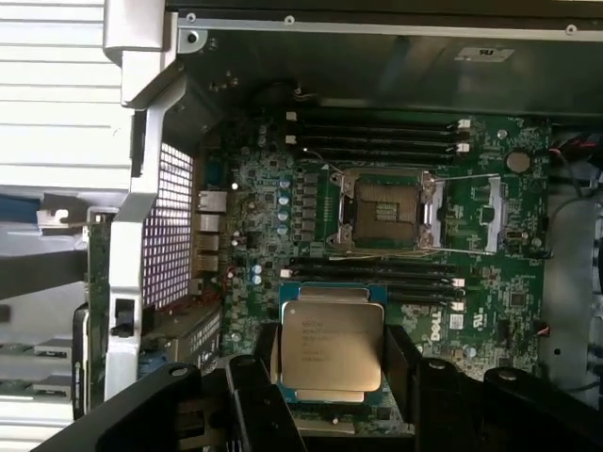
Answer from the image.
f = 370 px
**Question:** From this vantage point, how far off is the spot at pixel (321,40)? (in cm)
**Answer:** The range from the camera to the spot at pixel (321,40) is 20.0 cm.

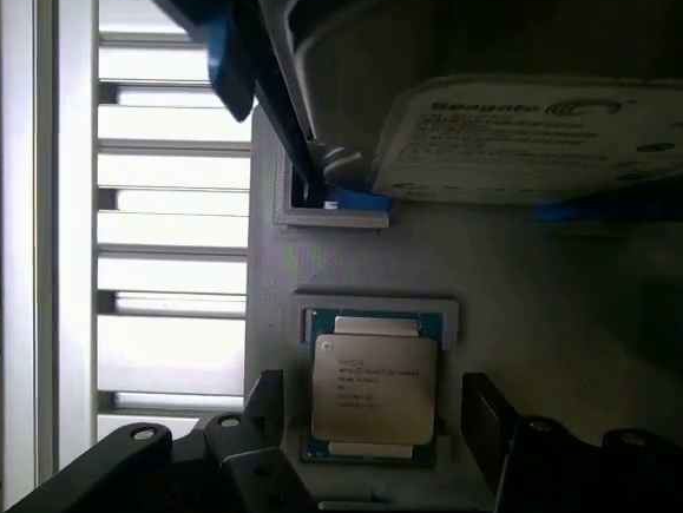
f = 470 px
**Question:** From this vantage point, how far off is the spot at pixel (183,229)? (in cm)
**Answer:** The range from the camera to the spot at pixel (183,229) is 17.7 cm.

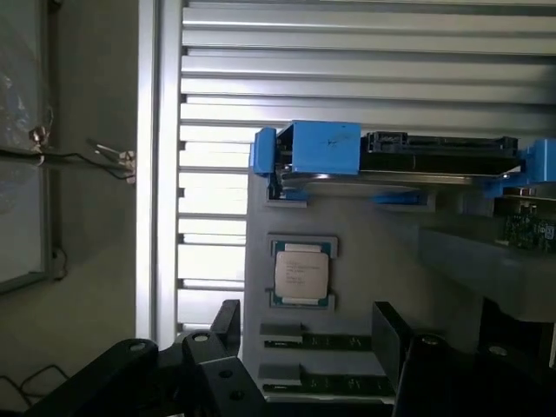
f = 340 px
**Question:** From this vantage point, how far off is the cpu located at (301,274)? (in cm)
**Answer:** The range from the camera to the cpu located at (301,274) is 27.5 cm.

